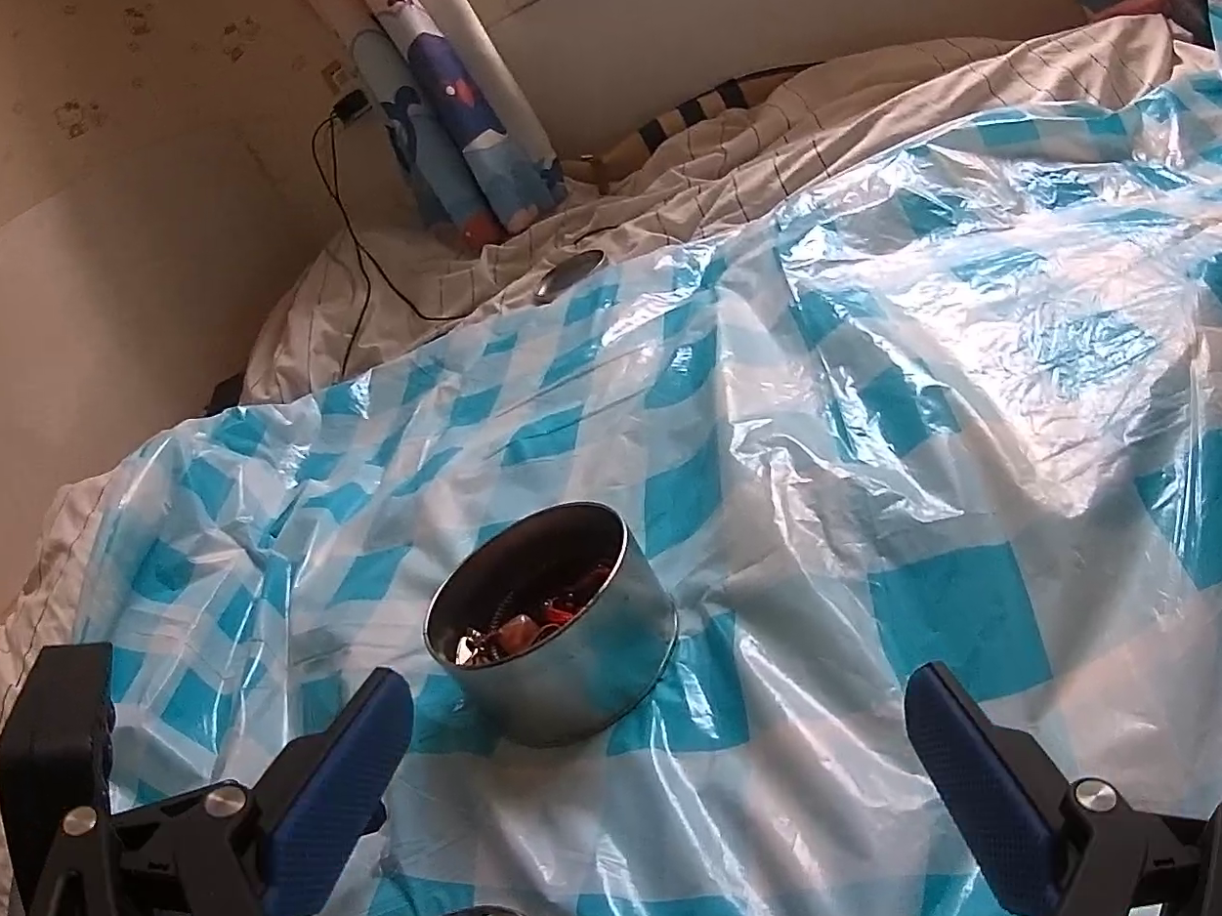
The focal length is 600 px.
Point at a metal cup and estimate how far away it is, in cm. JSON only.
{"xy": [574, 682], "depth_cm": 21.2}
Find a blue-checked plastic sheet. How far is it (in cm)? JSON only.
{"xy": [1063, 404], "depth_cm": 20.5}
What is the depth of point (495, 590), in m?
0.278
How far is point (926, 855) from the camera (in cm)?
12.7
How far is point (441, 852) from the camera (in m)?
0.201
